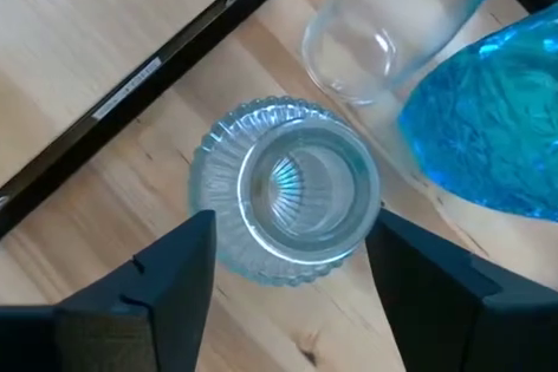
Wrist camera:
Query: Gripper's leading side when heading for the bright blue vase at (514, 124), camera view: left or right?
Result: Right.
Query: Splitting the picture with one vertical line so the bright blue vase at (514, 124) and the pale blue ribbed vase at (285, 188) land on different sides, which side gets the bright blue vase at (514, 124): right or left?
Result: Right.
